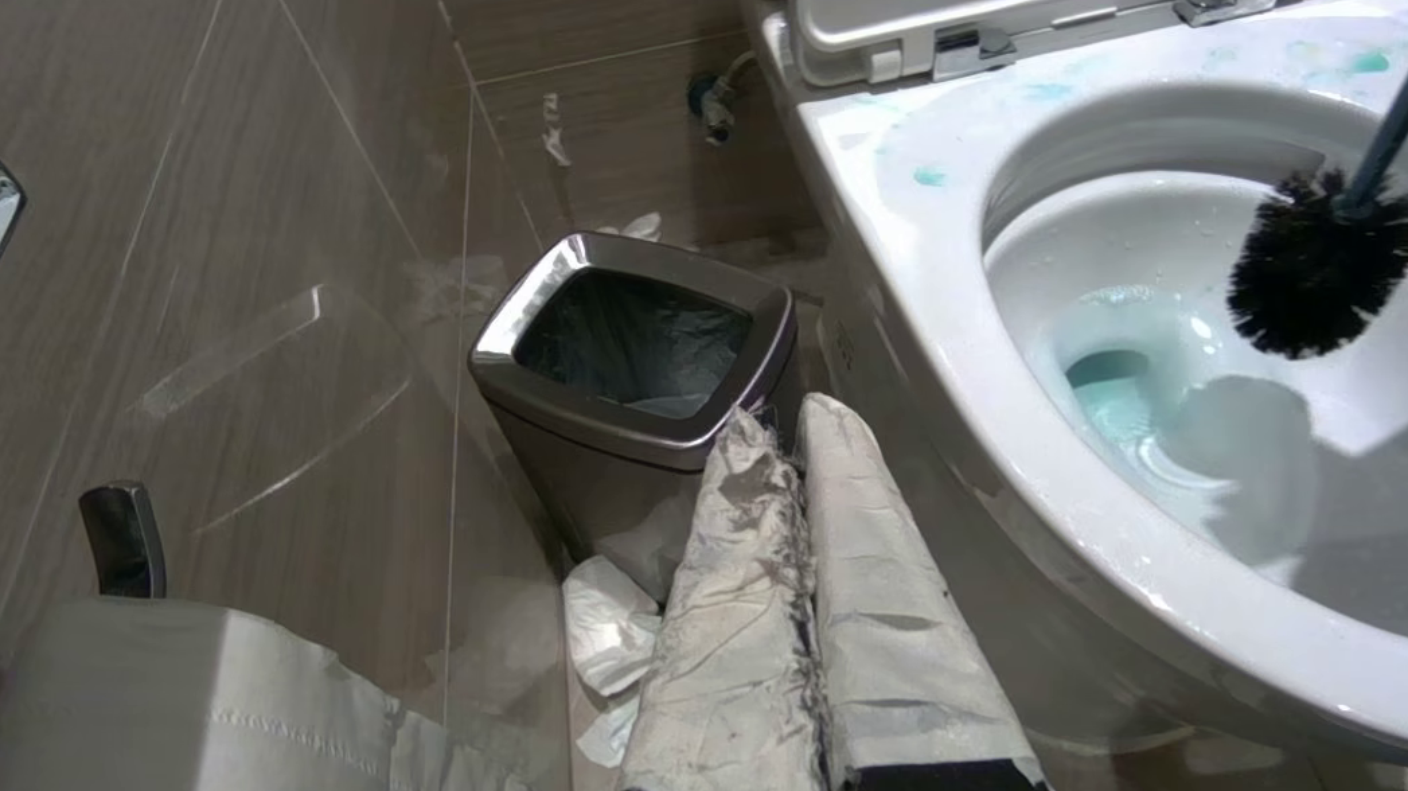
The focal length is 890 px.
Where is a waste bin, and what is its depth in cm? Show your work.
Pixel: (635, 341)
Endpoints: (544, 504), (721, 263)
Apparent size = √((721 - 544)² + (504 - 263)²) = 299 px
Real size ≈ 24.0 cm
Depth = focal length × real size / apparent size = 890 × 24.0 / 299 = 71.4 cm
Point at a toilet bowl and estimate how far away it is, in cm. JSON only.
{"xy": [1155, 603], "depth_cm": 36.3}
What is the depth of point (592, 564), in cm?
79.3
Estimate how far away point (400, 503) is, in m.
0.49
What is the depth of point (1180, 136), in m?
0.55
